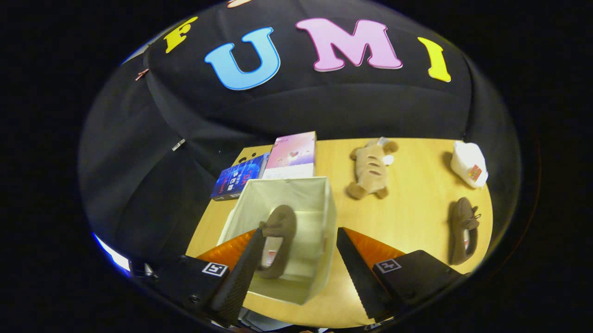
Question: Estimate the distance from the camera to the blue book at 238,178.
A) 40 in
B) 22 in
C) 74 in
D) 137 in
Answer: B

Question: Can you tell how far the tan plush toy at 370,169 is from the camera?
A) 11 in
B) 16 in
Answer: B

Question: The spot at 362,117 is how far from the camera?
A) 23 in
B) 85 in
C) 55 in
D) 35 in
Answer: A

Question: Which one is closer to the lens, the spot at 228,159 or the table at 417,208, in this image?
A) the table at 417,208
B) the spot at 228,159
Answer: A

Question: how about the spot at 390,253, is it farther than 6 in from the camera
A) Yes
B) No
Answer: B

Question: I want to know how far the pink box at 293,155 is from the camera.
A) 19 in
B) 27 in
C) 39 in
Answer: A

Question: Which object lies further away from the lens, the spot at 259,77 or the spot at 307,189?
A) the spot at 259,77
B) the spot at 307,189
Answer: A

